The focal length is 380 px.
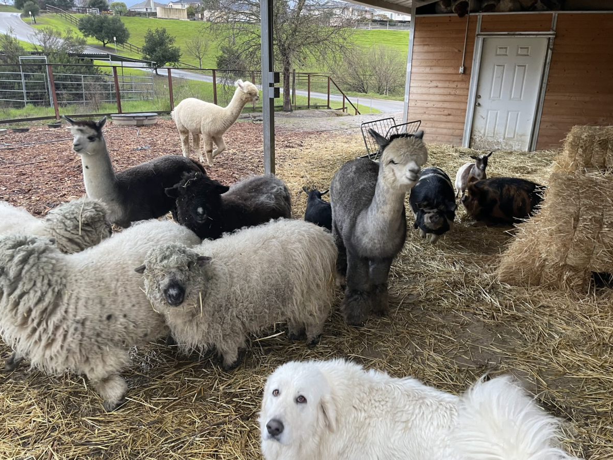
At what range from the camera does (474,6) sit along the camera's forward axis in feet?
35.6

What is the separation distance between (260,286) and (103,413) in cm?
141

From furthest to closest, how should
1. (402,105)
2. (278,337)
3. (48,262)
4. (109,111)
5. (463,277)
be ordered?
1. (402,105)
2. (109,111)
3. (463,277)
4. (278,337)
5. (48,262)

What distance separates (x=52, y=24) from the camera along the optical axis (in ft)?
17.4

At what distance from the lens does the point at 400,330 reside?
365cm

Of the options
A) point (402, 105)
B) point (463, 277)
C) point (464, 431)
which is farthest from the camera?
point (402, 105)

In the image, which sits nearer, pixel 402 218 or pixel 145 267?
pixel 145 267

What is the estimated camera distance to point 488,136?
1170 centimetres

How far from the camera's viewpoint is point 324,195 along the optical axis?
23.8 ft

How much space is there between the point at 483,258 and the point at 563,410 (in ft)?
8.76

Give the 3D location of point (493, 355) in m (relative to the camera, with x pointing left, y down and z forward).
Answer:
(-1.64, 1.10, 3.33)

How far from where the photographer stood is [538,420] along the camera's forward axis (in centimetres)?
157

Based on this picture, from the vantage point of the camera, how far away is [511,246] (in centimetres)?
472

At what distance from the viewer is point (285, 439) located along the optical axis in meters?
1.82

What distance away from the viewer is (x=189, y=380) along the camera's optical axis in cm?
297

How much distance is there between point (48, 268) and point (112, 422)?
1.17 meters

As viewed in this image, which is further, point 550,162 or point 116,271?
point 550,162

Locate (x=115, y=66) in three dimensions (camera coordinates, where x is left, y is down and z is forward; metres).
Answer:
(3.12, -2.67, 6.17)

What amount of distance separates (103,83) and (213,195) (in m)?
3.79

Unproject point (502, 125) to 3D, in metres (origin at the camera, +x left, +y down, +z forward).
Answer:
(-5.91, -3.16, 11.43)

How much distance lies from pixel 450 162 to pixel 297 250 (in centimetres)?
813

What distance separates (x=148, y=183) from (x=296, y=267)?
2.46m

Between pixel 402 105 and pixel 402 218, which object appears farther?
pixel 402 105
